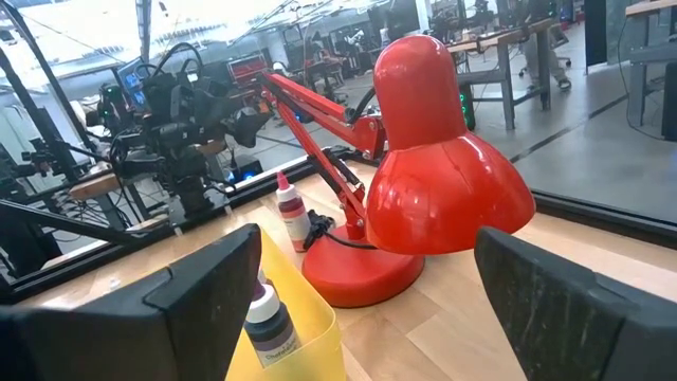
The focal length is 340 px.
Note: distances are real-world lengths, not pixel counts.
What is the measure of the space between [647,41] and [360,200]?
265.9cm

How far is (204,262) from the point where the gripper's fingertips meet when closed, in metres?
0.052

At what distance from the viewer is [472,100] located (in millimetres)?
3645

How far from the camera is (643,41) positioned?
6.876ft

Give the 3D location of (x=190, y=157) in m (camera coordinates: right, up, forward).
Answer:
(-0.296, 0.069, 0.679)

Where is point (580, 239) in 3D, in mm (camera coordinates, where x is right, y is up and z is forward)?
(257, -51, 362)

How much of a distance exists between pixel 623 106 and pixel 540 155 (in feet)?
3.527

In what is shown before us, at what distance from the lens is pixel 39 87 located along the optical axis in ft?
6.938

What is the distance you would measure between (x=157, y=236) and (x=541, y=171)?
2.326 m

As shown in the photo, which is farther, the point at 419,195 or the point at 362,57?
the point at 362,57

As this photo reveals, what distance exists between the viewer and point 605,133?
2.493m

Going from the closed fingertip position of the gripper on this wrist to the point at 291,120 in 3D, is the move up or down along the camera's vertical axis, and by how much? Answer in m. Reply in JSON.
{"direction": "up", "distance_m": 0.115}

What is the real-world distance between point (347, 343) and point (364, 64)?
4291 millimetres

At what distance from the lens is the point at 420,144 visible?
0.233 m

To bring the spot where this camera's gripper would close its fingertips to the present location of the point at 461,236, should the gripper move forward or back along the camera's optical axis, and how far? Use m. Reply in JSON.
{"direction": "forward", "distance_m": 0.100}

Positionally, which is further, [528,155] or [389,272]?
[528,155]

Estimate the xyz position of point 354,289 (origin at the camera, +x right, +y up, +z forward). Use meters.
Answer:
(0.016, -0.103, 0.361)

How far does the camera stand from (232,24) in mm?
3814

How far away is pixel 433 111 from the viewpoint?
225 mm

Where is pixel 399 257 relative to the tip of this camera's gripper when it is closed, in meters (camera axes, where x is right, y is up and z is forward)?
(0.056, -0.055, 0.273)

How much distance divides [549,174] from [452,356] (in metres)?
2.313

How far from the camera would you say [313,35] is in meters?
4.038

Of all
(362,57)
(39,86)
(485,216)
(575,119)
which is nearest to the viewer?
(485,216)

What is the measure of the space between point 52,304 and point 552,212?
2.585 ft

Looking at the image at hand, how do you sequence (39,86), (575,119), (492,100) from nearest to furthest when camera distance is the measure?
(39,86) < (575,119) < (492,100)

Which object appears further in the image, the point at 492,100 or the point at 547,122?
the point at 492,100

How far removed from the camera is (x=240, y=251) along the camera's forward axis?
0.088 m
